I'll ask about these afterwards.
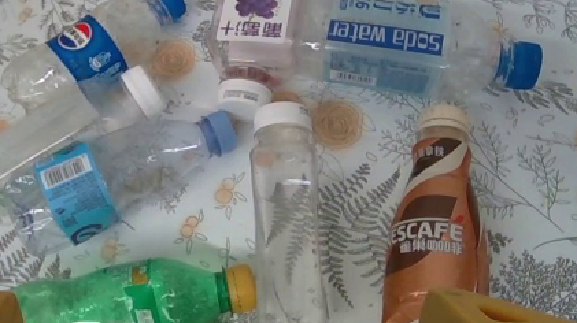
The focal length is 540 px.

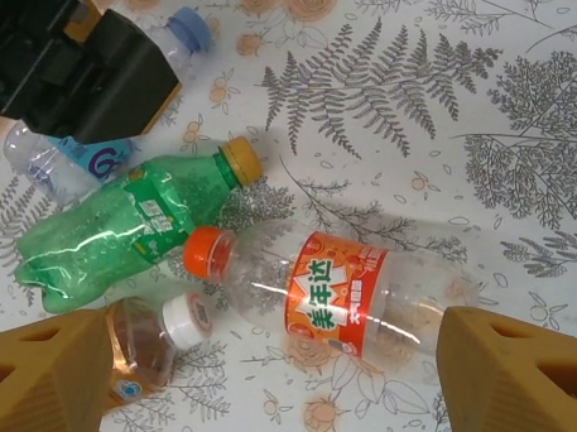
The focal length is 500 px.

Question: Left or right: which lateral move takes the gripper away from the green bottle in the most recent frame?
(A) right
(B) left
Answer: A

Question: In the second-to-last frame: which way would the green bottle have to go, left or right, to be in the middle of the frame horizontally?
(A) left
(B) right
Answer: B

